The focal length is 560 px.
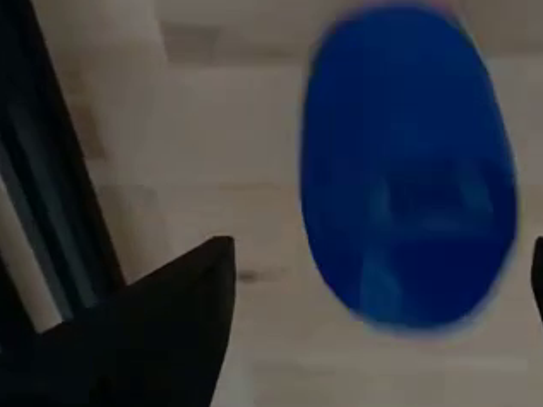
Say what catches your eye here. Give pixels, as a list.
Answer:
- blue bottle (408, 165)

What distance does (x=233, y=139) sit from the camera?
202 millimetres

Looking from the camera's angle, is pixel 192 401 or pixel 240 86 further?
pixel 240 86

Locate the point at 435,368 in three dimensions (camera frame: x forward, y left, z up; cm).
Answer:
(24.3, -7.3, -7.3)

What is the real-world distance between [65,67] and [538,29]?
0.521 feet

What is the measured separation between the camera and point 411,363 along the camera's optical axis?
24.4 cm

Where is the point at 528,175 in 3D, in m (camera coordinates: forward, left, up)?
(0.182, -0.089, 0.010)

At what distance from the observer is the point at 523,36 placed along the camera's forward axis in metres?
0.158

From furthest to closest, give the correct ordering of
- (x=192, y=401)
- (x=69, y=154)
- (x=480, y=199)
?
(x=69, y=154)
(x=480, y=199)
(x=192, y=401)

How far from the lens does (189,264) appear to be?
0.093m

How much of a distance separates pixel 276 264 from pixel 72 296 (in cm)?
8.3

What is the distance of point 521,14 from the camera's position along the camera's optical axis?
0.155 m

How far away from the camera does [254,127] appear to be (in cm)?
19.7

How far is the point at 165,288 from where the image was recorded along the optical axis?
0.274 ft

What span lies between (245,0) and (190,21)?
0.020 metres

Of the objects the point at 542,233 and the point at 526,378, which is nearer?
the point at 542,233

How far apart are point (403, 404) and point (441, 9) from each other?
18.4 centimetres

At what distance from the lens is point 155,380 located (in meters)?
0.075
